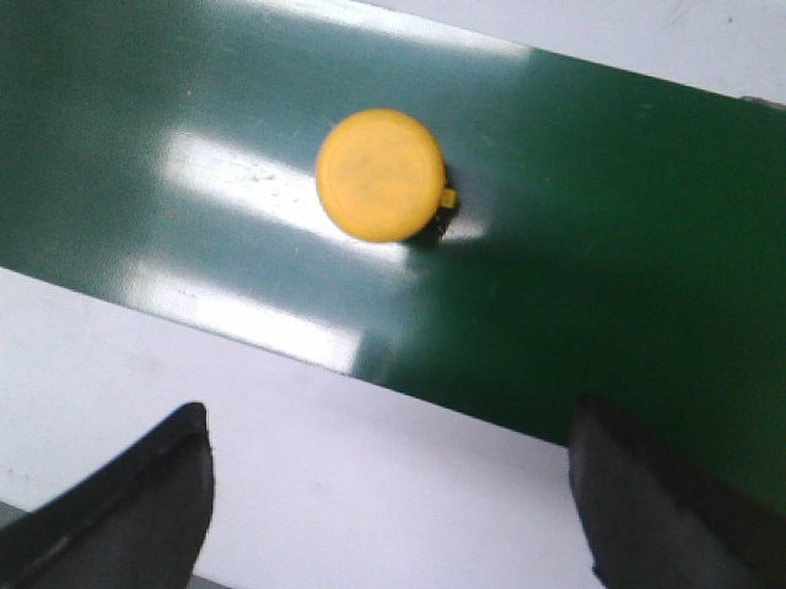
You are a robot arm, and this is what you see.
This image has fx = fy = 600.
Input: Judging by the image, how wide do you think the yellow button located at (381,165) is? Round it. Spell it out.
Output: Three centimetres.
